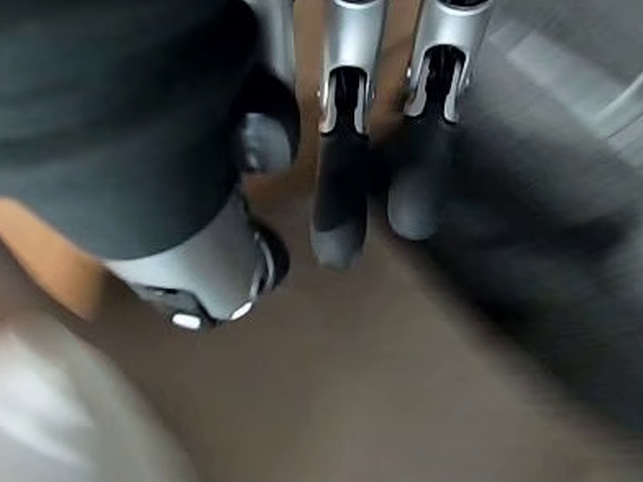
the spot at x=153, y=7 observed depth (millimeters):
50
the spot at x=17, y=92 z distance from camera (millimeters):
52
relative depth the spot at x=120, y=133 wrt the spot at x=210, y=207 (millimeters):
-22
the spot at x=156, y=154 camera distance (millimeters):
65
